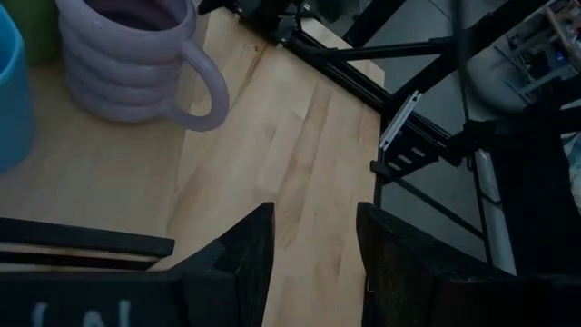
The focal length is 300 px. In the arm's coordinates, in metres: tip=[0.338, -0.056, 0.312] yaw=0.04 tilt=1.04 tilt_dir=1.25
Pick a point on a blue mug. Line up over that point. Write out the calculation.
Blue mug: at (16, 121)
Spot straight below the gripper: (159, 314)
Error right in the picture ≈ -0.137 m
Error up in the picture ≈ 0.077 m
Picture right, in the arm's axes = (cos(yaw), sin(yaw)) = (cos(0.04), sin(0.04)) = (0.999, 0.040)
Picture up, in the arm's axes = (-sin(yaw), cos(yaw)) = (-0.040, 0.999)
Move = error right · picture right + error up · picture up = -0.137 · (0.999, 0.040) + 0.077 · (-0.040, 0.999) = (-0.140, 0.071) m
Goal = tip + move = (0.338, -0.056) + (-0.140, 0.071) = (0.198, 0.015) m
Distance to move = √((-0.140)² + 0.071²) = 0.157 m
Already lined up (within 0.02 m)? 0.157 ≥ 0.02, so no
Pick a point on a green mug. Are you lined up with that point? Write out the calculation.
Green mug: at (33, 16)
Spot straight below the gripper: (159, 314)
Error right in the picture ≈ -0.159 m
Error up in the picture ≈ 0.154 m
Picture right, in the arm's axes = (cos(yaw), sin(yaw)) = (cos(0.04), sin(0.04)) = (0.999, 0.040)
Picture up, in the arm's axes = (-sin(yaw), cos(yaw)) = (-0.040, 0.999)
Move = error right · picture right + error up · picture up = -0.159 · (0.999, 0.040) + 0.154 · (-0.040, 0.999) = (-0.165, 0.147) m
Goal = tip + move = (0.338, -0.056) + (-0.165, 0.147) = (0.173, 0.091) m
Distance to move = √((-0.165)² + 0.147²) = 0.221 m
Lined up (within 0.02 m)? 0.221 ≥ 0.02, so no
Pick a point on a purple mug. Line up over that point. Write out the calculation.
Purple mug: at (128, 44)
Spot straight below the gripper: (159, 314)
Error right in the picture ≈ -0.095 m
Error up in the picture ≈ 0.131 m
Picture right, in the arm's axes = (cos(yaw), sin(yaw)) = (cos(0.04), sin(0.04)) = (0.999, 0.040)
Picture up, in the arm's axes = (-sin(yaw), cos(yaw)) = (-0.040, 0.999)
Move = error right · picture right + error up · picture up = -0.095 · (0.999, 0.040) + 0.131 · (-0.040, 0.999) = (-0.100, 0.127) m
Goal = tip + move = (0.338, -0.056) + (-0.100, 0.127) = (0.238, 0.071) m
Distance to move = √((-0.100)² + 0.127²) = 0.162 m
Already lined up (within 0.02 m)? 0.162 ≥ 0.02, so no
